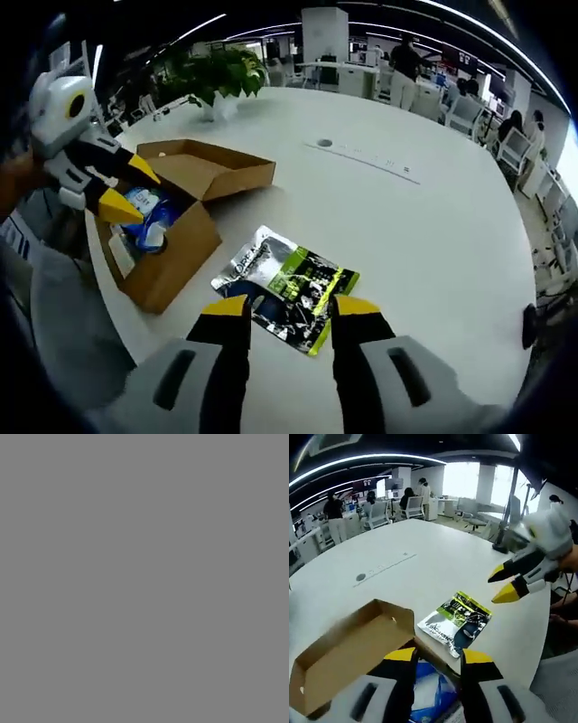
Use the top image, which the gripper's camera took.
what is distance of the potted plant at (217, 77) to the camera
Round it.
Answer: Roughly 48 centimeters from the viewpoint.
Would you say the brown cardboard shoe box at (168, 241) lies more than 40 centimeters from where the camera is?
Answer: No.
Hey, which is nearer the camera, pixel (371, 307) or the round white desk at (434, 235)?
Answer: The nearer one is pixel (371, 307).
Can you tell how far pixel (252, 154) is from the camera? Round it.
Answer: Maybe 44 centimeters.
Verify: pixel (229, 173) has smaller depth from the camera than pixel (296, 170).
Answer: Yes.
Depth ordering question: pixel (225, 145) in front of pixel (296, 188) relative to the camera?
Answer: No.
